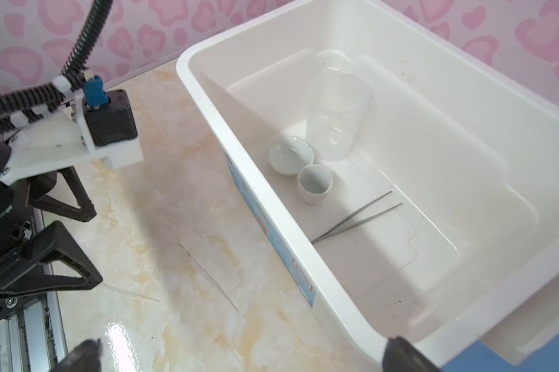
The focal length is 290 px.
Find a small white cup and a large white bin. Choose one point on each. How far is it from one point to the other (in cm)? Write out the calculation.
Small white cup: at (314, 181), depth ≈ 39.2 cm
Large white bin: at (514, 184), depth ≈ 26.4 cm
Difference in the image plane ≈ 15.0 cm
Depth difference = 39.2 - 26.4 = 12.8 cm
Total distance = √(difference in the image plane² + depth difference²) = √(15.0² + 12.8²) = 19.7 cm
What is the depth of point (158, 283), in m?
0.366
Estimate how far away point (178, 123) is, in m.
0.505
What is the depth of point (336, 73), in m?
0.400
